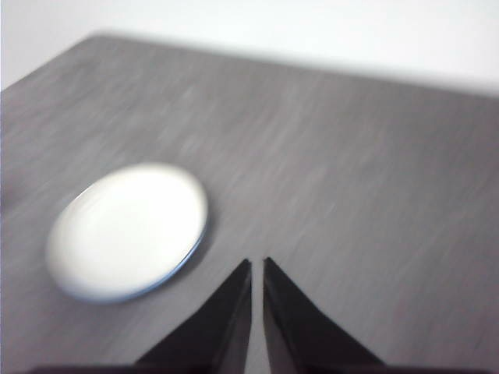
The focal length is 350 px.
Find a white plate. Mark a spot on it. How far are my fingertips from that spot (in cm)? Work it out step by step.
Where the fingertips would meet: pixel (258, 270), depth ≈ 12.3 cm
White plate: pixel (129, 231), depth ≈ 51.3 cm
Forward = object depth − fingertip depth = 51.3 − 12.3 = 39.0 cm
Right of the fingertips ≈ -18.5 cm
Down from the fingertips ≈ 3.6 cm
Straight-line distance = √(forward² + right² + down²) = √(39.0² + (-18.5)² + 3.6²) = 43.3 cm
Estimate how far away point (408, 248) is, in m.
0.488
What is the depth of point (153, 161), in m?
0.631
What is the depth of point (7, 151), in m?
0.663
